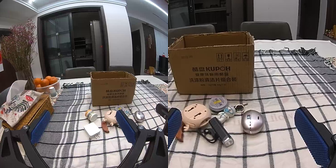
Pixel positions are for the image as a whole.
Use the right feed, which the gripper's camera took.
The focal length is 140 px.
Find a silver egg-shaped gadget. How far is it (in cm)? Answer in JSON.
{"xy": [253, 121], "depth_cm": 28.1}
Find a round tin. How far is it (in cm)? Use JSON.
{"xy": [217, 104], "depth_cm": 34.4}
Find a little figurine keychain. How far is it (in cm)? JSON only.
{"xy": [227, 112], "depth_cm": 31.5}
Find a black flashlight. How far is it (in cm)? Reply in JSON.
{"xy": [221, 131], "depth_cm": 26.0}
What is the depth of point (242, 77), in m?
0.375
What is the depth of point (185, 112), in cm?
29.3
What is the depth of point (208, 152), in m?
0.240
